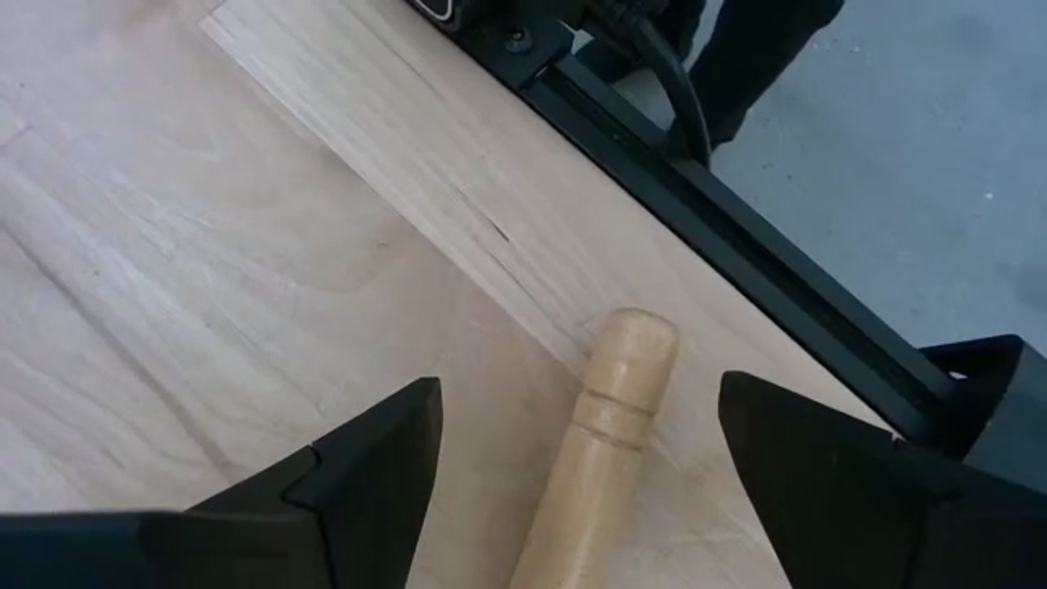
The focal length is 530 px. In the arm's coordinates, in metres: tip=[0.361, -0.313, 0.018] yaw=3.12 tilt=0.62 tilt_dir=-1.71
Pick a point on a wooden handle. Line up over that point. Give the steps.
Wooden handle: at (597, 450)
Where the gripper would land: (573, 394)
Offset right in the image ~ 0.004 m
Offset up in the image ~ -0.012 m
Image right, in the arm's axes = (cos(yaw), sin(yaw)) = (cos(3.12), sin(3.12)) = (-1.000, 0.022)
Image up, in the arm's axes = (-sin(yaw), cos(yaw)) = (-0.022, -1.000)
Move = offset right * image right + offset up * image up = 0.004 * (-1.000, 0.022) + (-0.012) * (-0.022, -1.000) = (-0.004, 0.012) m
Goal = tip + move = (0.361, -0.313) + (-0.004, 0.012) = (0.357, -0.301) m
Length of the move = sqrt((-0.004)**2 + 0.012**2) = 0.013 m
Lined up to begin with (within 0.02 m)? 0.013 < 0.02, so yes
